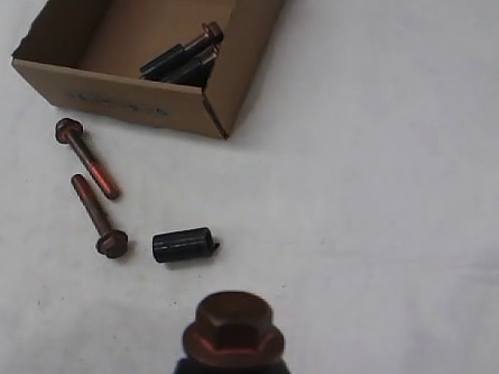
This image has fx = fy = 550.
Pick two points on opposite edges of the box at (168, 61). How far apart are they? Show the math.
True size ≈ 16.3 cm
Opposite edges: (12, 61), (258, 61)
Size in the image = 258 − 12 = 246 px
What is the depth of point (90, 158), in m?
0.377
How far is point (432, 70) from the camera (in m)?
0.340
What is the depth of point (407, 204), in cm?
31.3
